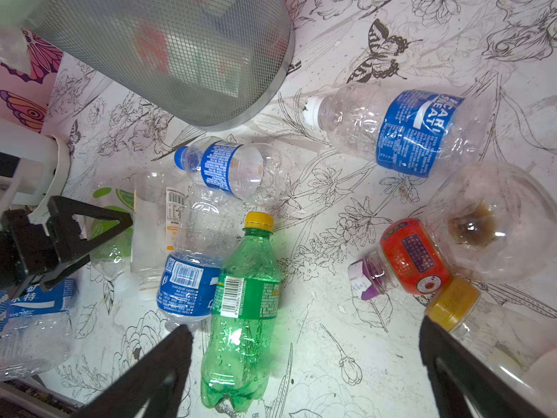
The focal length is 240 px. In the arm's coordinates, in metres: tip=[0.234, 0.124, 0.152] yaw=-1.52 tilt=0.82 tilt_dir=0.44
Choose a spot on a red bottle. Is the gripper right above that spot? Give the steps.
Red bottle: pixel (408, 258)
Where the gripper would land: (365, 304)
Offset right in the picture ~ 0.042 m
Offset up in the picture ~ 0.035 m
Picture right, in the arm's axes = (cos(yaw), sin(yaw)) = (cos(-1.52), sin(-1.52)) = (0.051, -0.999)
Picture up, in the arm's axes = (-sin(yaw), cos(yaw)) = (0.999, 0.051)
Move = offset right * picture right + offset up * picture up = 0.042 * (0.051, -0.999) + 0.035 * (0.999, 0.051) = (0.037, -0.040) m
Target = tip + move = (0.234, 0.124) + (0.037, -0.040) = (0.271, 0.084) m
Length of the move = sqrt(0.037**2 + (-0.040)**2) = 0.054 m
Lined up (within 0.02 m)? 0.054 >= 0.02, so no
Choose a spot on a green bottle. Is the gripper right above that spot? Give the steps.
Green bottle: pixel (244, 307)
Where the gripper would land: (365, 304)
Offset right in the picture ~ -0.094 m
Offset up in the picture ~ -0.001 m
Picture right, in the arm's axes = (cos(yaw), sin(yaw)) = (cos(-1.52), sin(-1.52)) = (0.051, -0.999)
Picture up, in the arm's axes = (-sin(yaw), cos(yaw)) = (0.999, 0.051)
Move = offset right * picture right + offset up * picture up = -0.094 * (0.051, -0.999) + (-0.001) * (0.999, 0.051) = (-0.006, 0.094) m
Target = tip + move = (0.234, 0.124) + (-0.006, 0.094) = (0.228, 0.218) m
Length of the move = sqrt((-0.006)**2 + 0.094**2) = 0.094 m
Lined up (within 0.02 m)? 0.094 >= 0.02, so no
